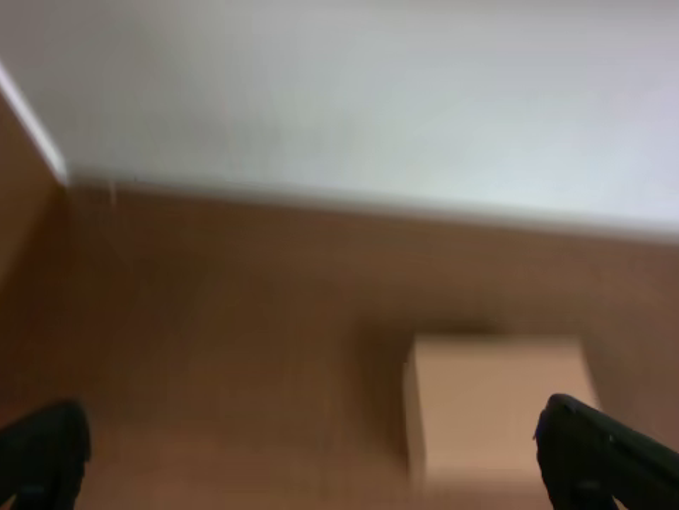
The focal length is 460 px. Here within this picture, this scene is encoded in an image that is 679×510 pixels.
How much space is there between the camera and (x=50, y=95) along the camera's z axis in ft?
2.327

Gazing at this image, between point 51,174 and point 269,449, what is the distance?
0.617 metres

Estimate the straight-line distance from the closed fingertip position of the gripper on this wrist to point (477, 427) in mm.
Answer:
445

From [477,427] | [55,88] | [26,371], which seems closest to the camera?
[477,427]

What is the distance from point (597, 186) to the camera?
76.2cm

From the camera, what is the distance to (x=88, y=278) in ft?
2.247

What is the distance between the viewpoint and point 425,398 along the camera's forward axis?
501mm

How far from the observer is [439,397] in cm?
50.3

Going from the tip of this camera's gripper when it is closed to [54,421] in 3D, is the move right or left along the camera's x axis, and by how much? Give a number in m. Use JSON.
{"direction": "left", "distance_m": 0.047}

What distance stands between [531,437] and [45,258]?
0.722 m

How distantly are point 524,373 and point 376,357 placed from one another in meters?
0.192

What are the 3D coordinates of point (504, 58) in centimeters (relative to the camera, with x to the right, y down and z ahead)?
(20.6, -24.6, 58.5)

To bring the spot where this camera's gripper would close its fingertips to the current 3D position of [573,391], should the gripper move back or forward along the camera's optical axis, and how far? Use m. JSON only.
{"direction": "forward", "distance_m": 0.416}

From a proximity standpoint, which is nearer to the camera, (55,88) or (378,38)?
(378,38)

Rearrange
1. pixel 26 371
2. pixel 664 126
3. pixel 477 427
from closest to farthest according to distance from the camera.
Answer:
pixel 477 427 → pixel 26 371 → pixel 664 126

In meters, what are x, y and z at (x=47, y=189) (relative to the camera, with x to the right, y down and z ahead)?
(-0.512, -0.115, 0.776)

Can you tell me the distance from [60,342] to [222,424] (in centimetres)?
26.8

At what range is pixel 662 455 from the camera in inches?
2.73

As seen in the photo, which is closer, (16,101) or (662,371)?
(662,371)

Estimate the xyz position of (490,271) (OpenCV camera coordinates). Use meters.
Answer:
(0.230, 0.025, 0.715)

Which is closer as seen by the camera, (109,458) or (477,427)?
(477,427)

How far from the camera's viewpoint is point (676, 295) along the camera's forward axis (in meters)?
0.703

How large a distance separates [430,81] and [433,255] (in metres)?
0.258

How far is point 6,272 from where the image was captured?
2.245ft

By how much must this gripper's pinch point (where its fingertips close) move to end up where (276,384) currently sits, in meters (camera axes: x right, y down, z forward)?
(-0.079, 0.138, 0.512)

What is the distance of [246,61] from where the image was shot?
625 millimetres

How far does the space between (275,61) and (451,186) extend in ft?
1.184
